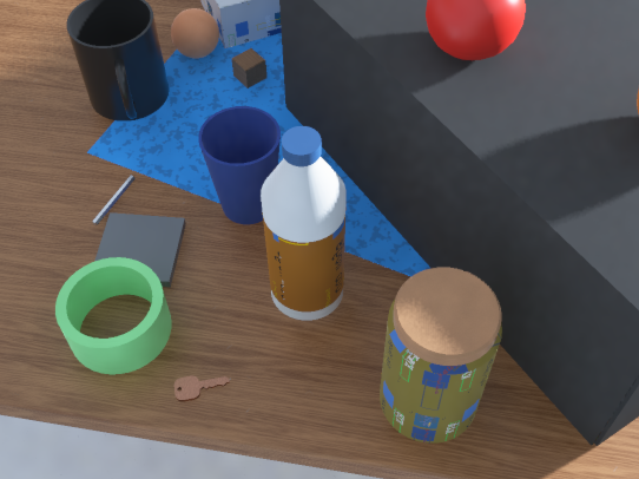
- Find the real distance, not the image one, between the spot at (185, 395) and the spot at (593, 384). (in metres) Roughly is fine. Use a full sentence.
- In the real scene, the spot at (185, 395) and the spot at (593, 384) are separated by 0.34 meters, point to point.
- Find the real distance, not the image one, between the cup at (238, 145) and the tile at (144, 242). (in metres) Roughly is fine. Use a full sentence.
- In the real scene, the cup at (238, 145) and the tile at (144, 242) are separated by 0.13 meters, point to point.
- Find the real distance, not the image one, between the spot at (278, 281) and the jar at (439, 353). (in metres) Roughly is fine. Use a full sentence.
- In the real scene, the spot at (278, 281) and the jar at (439, 353) are separated by 0.20 meters, point to point.
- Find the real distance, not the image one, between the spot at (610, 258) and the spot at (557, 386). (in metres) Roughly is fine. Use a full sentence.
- In the real scene, the spot at (610, 258) and the spot at (557, 386) are separated by 0.16 meters, point to point.
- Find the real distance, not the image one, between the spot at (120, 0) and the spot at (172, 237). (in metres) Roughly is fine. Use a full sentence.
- In the real scene, the spot at (120, 0) and the spot at (172, 237) are separated by 0.28 meters, point to point.
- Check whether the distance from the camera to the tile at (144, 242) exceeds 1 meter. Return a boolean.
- false
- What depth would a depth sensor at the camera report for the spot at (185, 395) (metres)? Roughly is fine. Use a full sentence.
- As far as I can tell, the spot at (185, 395) is 0.71 meters from the camera.
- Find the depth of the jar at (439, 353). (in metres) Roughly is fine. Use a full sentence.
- The camera is separated from the jar at (439, 353) by 0.57 meters.
